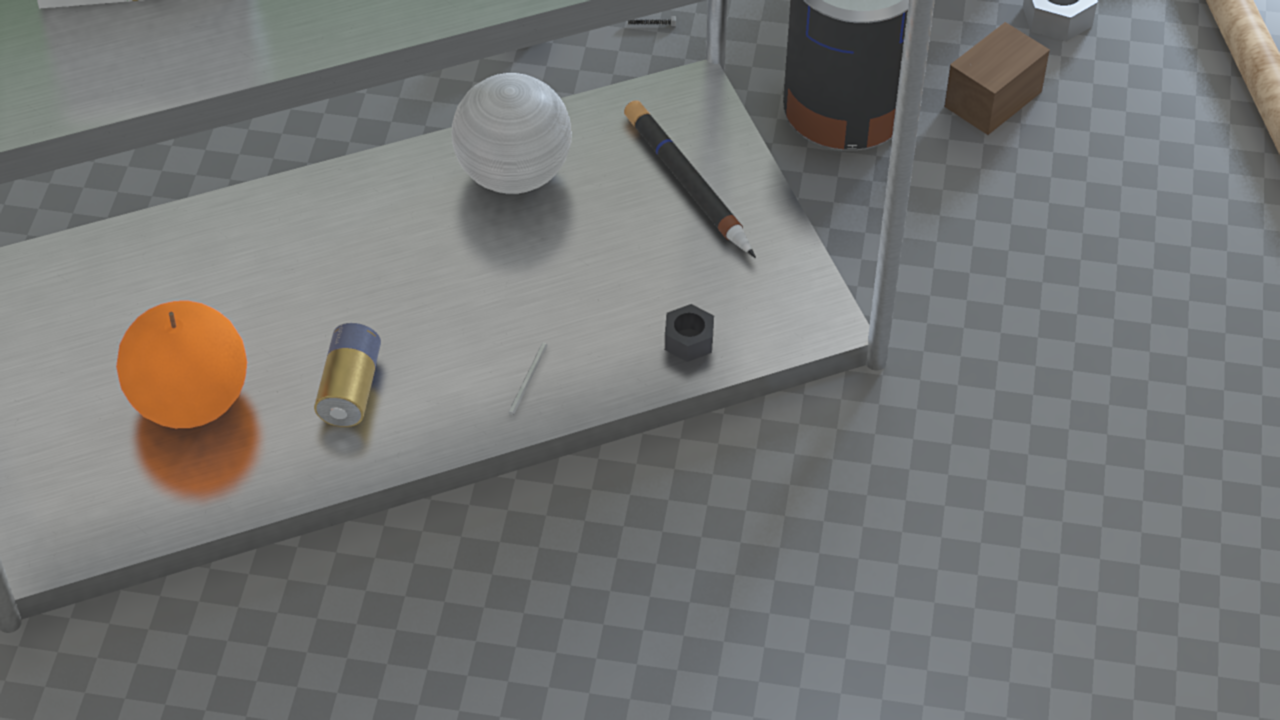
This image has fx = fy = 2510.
(1) What's the distance from my viewpoint to the surface at (357,166)? Give it in feet. Roughly is fine.
Solution: 5
(2) depth of the block located at (996,78)
Give it in feet. Roughly is fine.
Solution: 5
(3) the depth at the nut located at (689,321)? Give it in feet. Roughly is fine.
Solution: 4
(4) Any idea how far the block located at (996,78) is from the ball located at (511,133)? Give it in feet. Roughly is fine.
Solution: 1
(5) Say whether the ball located at (511,133) is located less than 10 ft from the camera that shot this.
Solution: Yes
(6) Camera distance of the battery located at (347,375)? Give it in feet. Roughly is fine.
Solution: 4
(7) I want to know how far the surface at (1087,438) is from the camera. Give it in feet. Roughly is fine.
Solution: 4
